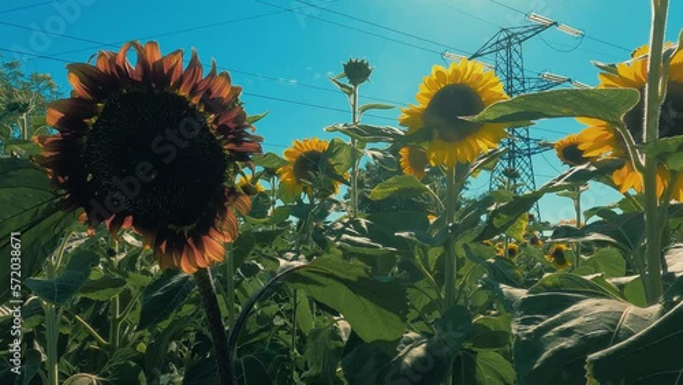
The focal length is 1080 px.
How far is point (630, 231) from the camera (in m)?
1.42
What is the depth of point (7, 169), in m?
1.23
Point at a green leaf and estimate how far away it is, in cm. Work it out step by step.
Position in the image: (563, 105)
Endpoints: (471, 119), (638, 100)
Apparent size = √((638 - 471)² + (119 - 100)²) = 168 px
True size ≈ 17.8 cm
Distance = focal length × true size / apparent size = 1080 × 17.8 / 168 = 114.4 cm
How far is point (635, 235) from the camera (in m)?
1.41
